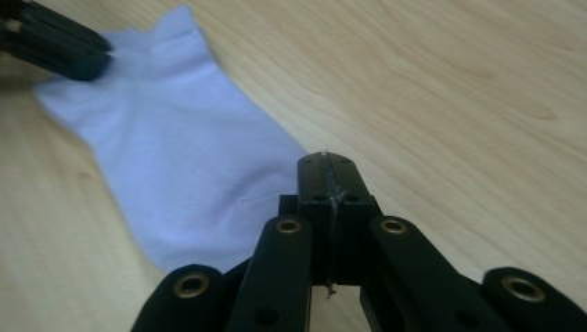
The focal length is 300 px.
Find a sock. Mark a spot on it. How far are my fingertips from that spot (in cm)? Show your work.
Where the fingertips would meet: at (316, 183), depth ≈ 11.2 cm
Sock: at (197, 155), depth ≈ 15.7 cm
Ahead = object depth - fingertip depth = 15.7 - 11.2 = 4.5 cm
Right of the fingertips ≈ -5.9 cm
Down from the fingertips ≈ -1.2 cm
Total distance = √(ahead² + right² + down²) = √(4.5² + (-5.9)² + (-1.2)²) = 7.5 cm
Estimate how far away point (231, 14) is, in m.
0.211
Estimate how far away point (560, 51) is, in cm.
20.6
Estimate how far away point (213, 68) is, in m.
0.177
